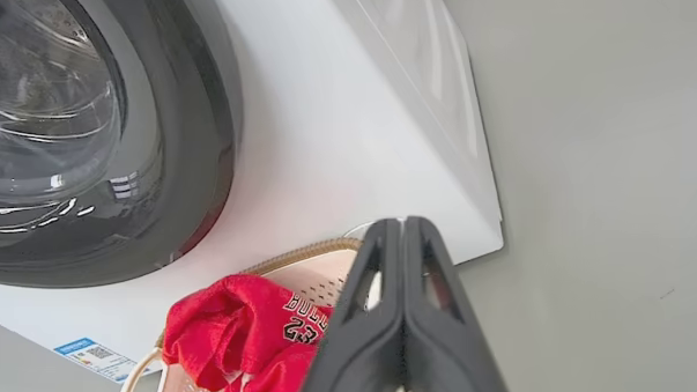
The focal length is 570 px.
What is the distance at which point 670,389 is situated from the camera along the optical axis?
0.46 m

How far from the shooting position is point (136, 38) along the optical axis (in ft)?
1.32

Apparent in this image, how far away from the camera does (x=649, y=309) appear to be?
1.670 ft

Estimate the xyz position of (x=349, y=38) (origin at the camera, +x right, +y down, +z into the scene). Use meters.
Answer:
(0.000, -0.121, 0.438)

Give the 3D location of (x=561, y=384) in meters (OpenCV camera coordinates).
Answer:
(0.195, 0.174, 0.513)

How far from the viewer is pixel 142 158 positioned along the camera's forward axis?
494 mm

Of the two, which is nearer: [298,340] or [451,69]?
[298,340]

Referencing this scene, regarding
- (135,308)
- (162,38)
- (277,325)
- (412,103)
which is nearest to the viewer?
(162,38)

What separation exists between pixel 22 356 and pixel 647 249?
1.17 meters

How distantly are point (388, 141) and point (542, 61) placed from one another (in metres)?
0.42

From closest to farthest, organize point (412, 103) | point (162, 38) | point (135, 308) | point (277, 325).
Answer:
point (162, 38) → point (412, 103) → point (277, 325) → point (135, 308)

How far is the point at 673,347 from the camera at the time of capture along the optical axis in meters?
0.48

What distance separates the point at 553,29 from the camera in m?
0.85

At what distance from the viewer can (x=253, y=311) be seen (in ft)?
1.86

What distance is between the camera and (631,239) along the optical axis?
56.1cm

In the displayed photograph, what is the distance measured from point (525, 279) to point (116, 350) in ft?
1.82

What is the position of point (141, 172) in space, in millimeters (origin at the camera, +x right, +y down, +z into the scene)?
(-179, -20, 503)

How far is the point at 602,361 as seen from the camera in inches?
19.88

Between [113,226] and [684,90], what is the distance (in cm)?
63.9

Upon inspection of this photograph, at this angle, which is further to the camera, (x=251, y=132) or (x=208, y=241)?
(x=208, y=241)

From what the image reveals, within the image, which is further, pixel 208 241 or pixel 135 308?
pixel 135 308

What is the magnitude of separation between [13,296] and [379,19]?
21.59 inches

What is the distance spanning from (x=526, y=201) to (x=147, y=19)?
467mm
